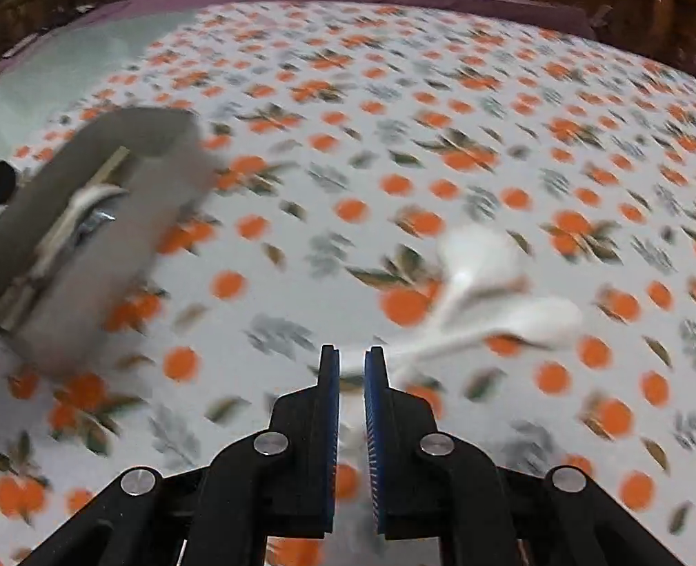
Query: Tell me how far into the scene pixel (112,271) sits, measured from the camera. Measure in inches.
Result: 9.1
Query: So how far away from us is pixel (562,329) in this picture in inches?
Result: 8.5
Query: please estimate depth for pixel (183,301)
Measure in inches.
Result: 9.7
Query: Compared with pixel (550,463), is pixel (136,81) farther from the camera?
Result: Yep.
